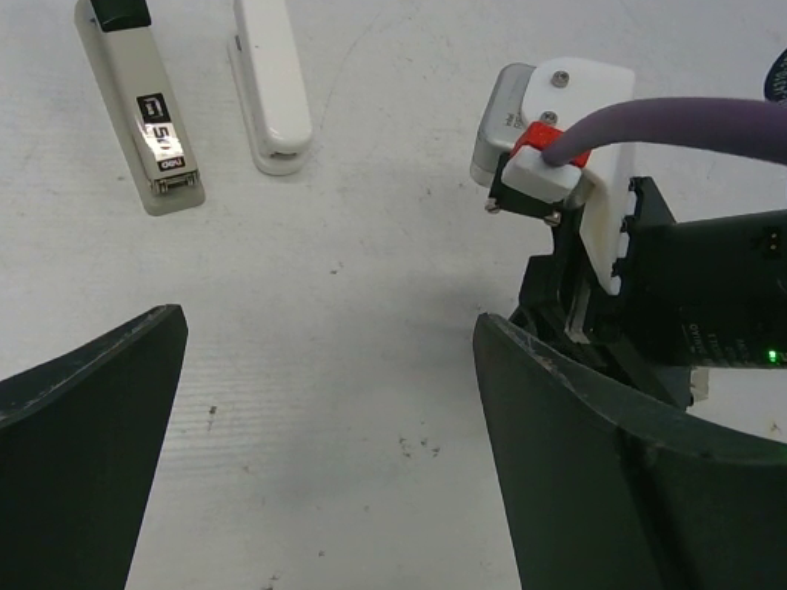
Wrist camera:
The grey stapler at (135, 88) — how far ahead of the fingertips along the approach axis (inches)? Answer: Around 6.5 inches.
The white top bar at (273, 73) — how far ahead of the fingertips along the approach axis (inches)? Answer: Around 7.7 inches.
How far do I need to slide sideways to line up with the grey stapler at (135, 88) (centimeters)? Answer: 10.2 centimeters left.
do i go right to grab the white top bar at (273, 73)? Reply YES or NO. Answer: NO.
